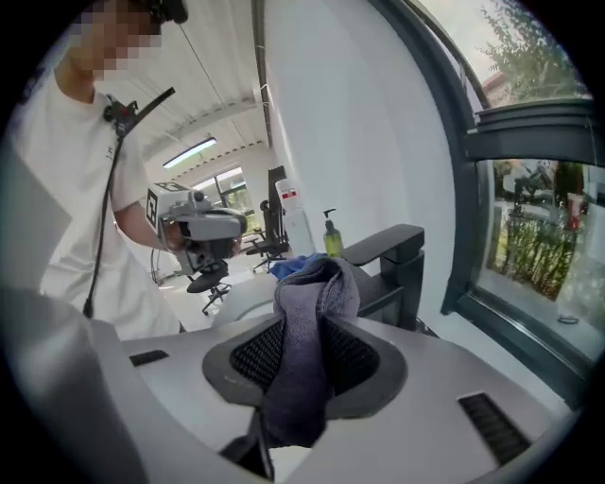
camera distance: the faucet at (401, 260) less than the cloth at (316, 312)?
no

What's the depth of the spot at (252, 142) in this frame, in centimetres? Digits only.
313.8

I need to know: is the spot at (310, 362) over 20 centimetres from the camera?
no

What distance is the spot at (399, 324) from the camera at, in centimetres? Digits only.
17.0

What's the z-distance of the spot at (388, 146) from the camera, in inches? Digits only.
10.3

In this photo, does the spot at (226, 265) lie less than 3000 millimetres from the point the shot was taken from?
yes

